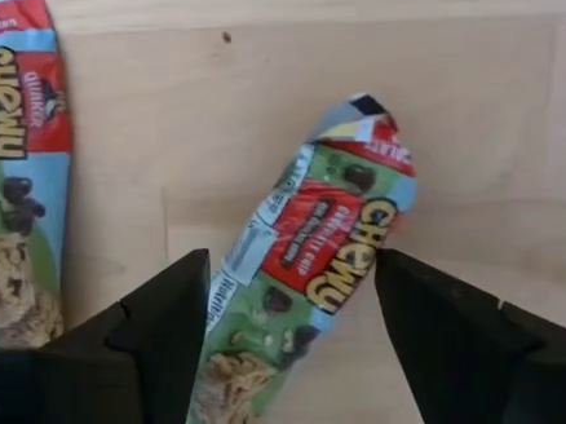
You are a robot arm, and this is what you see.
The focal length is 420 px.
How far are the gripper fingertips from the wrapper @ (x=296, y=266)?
About 3 mm.
